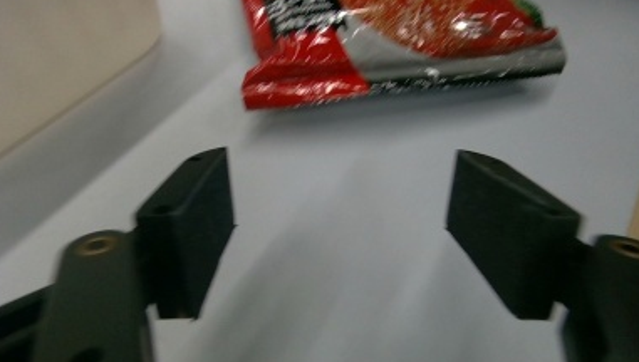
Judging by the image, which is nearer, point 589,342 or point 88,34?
point 589,342

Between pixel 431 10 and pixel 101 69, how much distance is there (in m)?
0.149

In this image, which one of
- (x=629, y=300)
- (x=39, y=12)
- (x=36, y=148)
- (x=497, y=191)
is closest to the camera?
(x=629, y=300)

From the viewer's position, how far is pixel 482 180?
0.302 feet

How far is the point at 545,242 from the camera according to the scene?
7.3cm

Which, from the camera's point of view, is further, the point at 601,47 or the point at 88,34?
the point at 601,47

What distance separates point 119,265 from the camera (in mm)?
65

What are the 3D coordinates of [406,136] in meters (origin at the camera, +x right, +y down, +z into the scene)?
(0.041, -0.021, 0.172)

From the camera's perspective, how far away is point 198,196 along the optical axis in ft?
0.265

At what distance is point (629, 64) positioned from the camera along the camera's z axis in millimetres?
210

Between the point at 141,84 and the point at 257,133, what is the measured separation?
63 millimetres

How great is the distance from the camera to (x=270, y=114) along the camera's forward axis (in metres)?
0.172

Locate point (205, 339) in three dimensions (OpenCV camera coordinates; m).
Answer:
(-0.039, 0.053, 0.122)

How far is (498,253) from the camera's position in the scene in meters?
0.085

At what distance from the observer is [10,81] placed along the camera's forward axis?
130mm

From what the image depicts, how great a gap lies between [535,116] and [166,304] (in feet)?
0.617

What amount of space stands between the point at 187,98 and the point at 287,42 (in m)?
0.058

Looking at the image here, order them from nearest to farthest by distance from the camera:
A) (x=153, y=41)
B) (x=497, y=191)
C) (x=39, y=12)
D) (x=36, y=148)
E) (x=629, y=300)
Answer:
(x=629, y=300), (x=497, y=191), (x=39, y=12), (x=36, y=148), (x=153, y=41)

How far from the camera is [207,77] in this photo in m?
0.180

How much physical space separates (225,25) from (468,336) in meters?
0.189

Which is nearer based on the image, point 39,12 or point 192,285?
point 192,285

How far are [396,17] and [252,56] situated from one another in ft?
0.249

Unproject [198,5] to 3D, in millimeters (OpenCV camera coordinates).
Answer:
(-69, -100, 206)
